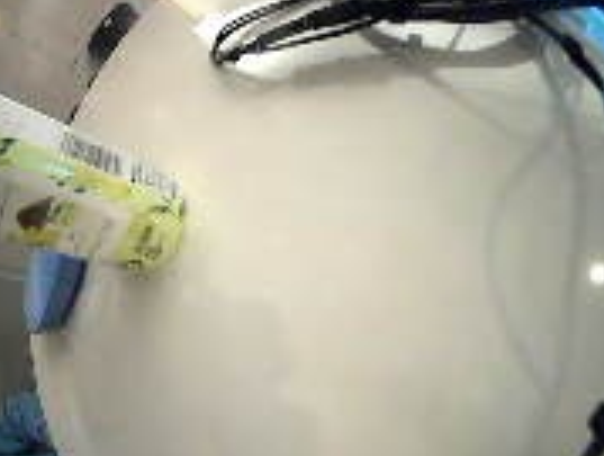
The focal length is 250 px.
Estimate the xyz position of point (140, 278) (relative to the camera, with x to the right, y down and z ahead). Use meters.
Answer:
(-0.105, 0.031, 0.142)

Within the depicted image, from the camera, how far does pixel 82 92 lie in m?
1.308

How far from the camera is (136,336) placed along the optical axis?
12.7 centimetres

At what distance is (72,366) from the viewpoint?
157 millimetres

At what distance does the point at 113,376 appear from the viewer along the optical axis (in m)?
0.126

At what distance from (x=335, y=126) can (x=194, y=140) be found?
0.101 m

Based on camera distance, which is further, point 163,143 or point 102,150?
point 163,143

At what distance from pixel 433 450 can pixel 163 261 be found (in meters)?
0.153

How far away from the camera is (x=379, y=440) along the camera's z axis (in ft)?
0.211

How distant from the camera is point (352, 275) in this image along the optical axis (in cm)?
8.9

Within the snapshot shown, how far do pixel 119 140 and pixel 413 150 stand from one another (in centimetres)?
29.6

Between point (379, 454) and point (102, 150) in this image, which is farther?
point (102, 150)

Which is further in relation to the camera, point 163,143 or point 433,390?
point 163,143

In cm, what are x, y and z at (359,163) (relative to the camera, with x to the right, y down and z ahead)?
(2.3, -2.6, 10.3)

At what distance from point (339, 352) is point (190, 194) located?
120mm

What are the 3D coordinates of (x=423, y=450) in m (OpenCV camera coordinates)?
(0.042, 0.065, 0.058)

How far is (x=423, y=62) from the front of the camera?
10.5cm

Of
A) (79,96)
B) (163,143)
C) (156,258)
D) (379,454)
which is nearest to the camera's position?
(379,454)

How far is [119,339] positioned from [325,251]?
15.3cm

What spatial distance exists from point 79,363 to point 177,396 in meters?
0.152

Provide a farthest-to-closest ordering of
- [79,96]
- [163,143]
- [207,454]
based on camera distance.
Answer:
[79,96] > [163,143] > [207,454]

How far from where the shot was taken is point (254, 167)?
0.127 m

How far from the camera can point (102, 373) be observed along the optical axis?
13.2 cm
